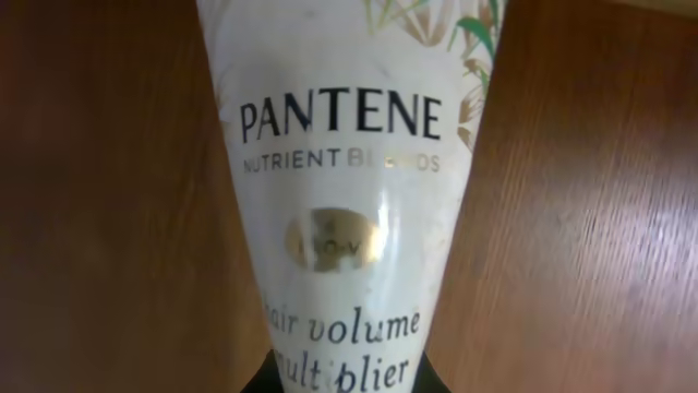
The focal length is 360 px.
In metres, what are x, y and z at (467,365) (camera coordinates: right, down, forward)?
(0.066, 0.093, 0.192)

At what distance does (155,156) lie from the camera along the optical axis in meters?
0.212

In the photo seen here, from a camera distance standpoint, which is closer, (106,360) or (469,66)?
(469,66)

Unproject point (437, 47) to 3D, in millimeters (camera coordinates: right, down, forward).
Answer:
(15, -24, 56)

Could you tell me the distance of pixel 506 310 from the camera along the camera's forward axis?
19.2 centimetres

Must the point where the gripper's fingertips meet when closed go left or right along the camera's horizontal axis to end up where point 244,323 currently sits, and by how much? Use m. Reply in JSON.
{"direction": "left", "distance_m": 0.057}

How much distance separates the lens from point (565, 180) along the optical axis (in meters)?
0.195

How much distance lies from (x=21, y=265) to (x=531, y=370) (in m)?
0.302

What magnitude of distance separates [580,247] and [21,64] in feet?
1.155

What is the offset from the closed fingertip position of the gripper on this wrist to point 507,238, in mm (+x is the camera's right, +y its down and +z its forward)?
(90, -11, 100)

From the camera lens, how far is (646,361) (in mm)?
186

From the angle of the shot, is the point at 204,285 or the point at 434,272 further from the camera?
the point at 204,285

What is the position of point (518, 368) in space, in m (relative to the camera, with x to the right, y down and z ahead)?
(0.093, 0.094, 0.190)

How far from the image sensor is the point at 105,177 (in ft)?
0.699

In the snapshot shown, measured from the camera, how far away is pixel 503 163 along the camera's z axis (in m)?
0.198

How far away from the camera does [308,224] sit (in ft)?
0.183

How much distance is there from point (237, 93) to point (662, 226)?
23.2 centimetres

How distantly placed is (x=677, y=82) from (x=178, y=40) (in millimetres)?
290

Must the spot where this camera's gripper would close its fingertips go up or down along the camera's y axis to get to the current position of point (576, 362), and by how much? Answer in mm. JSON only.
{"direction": "down", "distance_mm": 55}

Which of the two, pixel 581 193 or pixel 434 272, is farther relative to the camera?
pixel 581 193

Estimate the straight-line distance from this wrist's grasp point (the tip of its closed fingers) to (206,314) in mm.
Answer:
139

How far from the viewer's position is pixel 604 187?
193mm

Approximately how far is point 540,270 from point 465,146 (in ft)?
0.533

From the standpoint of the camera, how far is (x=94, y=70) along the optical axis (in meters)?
0.218

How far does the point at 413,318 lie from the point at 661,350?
0.686ft
